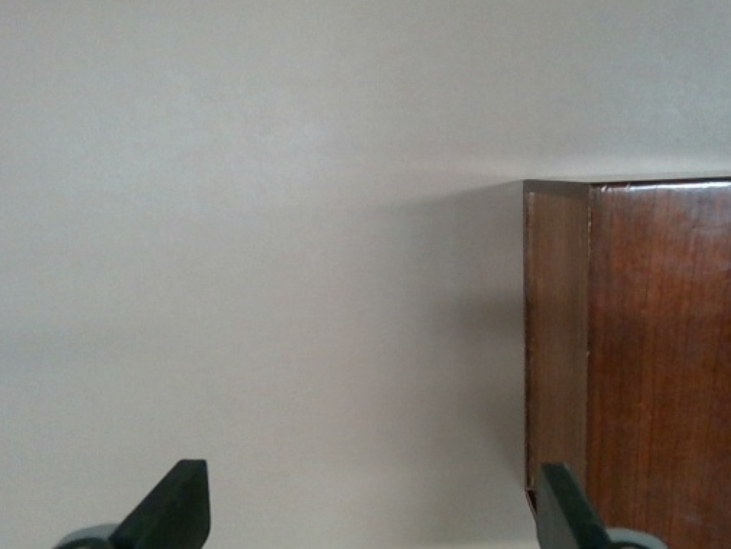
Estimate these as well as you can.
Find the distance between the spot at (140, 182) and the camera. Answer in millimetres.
It's about 585 millimetres away.
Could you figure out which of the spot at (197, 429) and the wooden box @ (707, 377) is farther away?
It's the spot at (197, 429).
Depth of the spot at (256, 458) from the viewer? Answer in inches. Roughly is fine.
Looks like 25 inches.
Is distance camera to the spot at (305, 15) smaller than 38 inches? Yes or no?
yes
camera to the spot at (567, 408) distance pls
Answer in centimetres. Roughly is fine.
The depth is 42 centimetres.
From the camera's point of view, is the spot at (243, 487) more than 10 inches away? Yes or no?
yes
